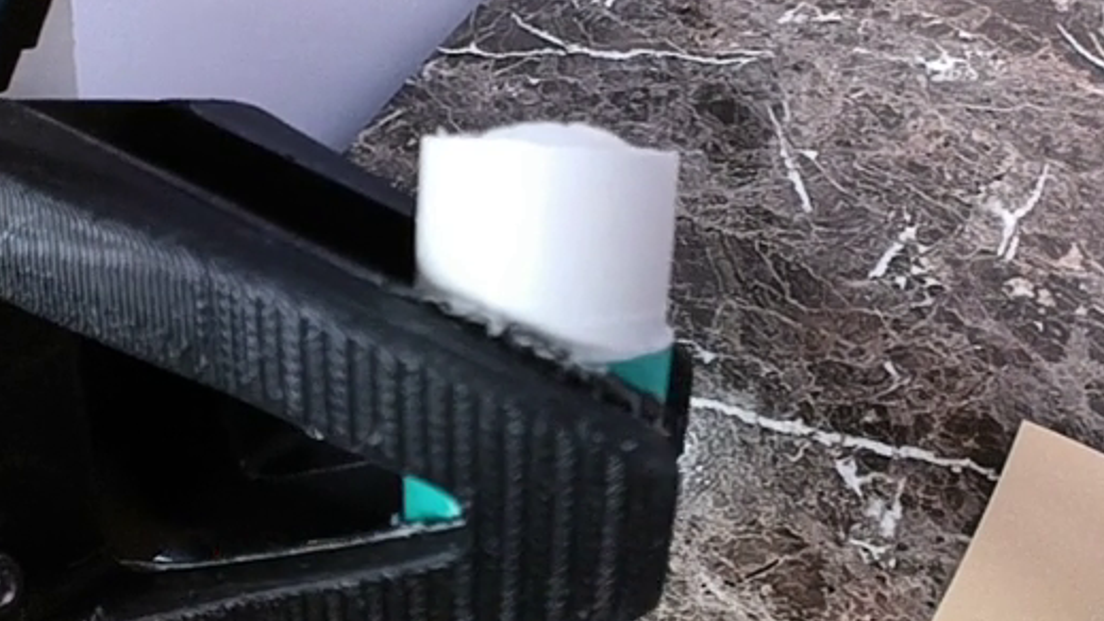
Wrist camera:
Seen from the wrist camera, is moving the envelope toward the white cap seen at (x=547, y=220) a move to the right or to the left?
Left
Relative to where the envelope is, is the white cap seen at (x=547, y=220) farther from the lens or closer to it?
Closer
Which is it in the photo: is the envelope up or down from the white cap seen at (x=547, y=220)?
Down
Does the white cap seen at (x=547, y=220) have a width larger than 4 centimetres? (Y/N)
N
